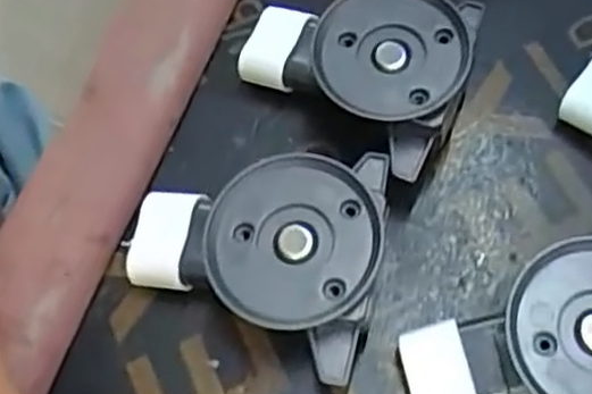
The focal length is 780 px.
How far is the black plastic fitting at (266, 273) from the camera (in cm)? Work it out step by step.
Edge pixels: (125, 268), (379, 268)
Actual span ≈ 6.5 cm
Span in pixels = 379 - 125 = 254 px
Distance = focal length × actual span / span in pixels = 780 × 6.5 / 254 = 20.0 cm
